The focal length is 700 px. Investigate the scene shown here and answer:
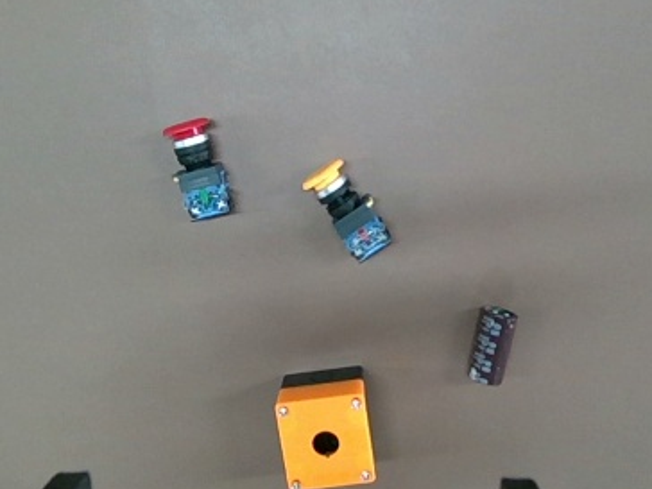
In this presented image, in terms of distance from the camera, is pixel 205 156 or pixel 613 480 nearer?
pixel 205 156

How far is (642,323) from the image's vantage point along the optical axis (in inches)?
23.26

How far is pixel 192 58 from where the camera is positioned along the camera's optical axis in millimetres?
561

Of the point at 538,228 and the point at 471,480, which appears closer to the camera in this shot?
the point at 538,228

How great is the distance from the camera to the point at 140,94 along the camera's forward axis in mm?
569

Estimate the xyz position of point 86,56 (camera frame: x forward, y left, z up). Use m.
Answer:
(0.564, 0.193, 0.152)

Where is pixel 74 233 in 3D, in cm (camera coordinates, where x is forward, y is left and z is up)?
(59.5, 21.4, 0.9)

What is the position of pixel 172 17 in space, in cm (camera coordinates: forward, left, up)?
(55.5, 12.2, 18.2)

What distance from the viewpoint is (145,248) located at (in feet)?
1.953

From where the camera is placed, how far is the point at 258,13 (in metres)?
0.551

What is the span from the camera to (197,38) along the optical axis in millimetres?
557

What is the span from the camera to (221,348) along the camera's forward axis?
2.005ft

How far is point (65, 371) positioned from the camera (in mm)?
622

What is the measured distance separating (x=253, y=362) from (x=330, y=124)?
8.57 inches

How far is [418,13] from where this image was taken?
0.546 metres

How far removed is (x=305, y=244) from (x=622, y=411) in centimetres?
31.9

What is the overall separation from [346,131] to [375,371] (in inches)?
8.27

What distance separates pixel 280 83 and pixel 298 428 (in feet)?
0.912

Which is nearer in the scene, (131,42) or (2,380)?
(131,42)

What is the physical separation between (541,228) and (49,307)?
429 mm

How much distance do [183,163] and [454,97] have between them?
22.4 cm
